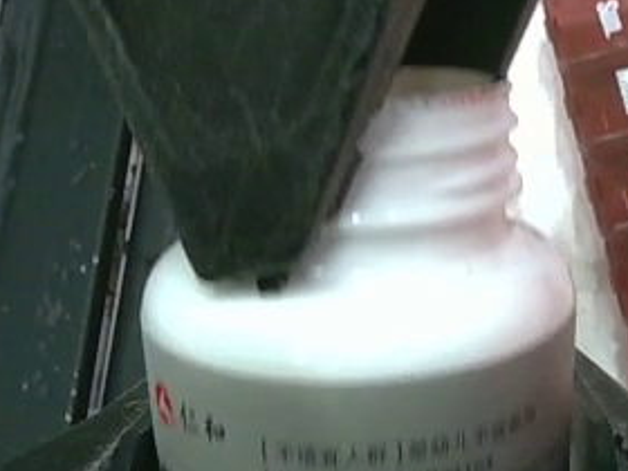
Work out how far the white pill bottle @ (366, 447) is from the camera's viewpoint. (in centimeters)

8.3 cm.

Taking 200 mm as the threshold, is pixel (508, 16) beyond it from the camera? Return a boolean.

False

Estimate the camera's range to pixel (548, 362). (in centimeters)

9.0 cm or so.

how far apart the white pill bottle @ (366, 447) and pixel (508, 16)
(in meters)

My estimate is 0.052 m.

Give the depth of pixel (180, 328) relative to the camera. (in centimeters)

I'd say 9.1 cm.

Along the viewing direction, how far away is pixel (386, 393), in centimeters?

Around 8.2 cm.

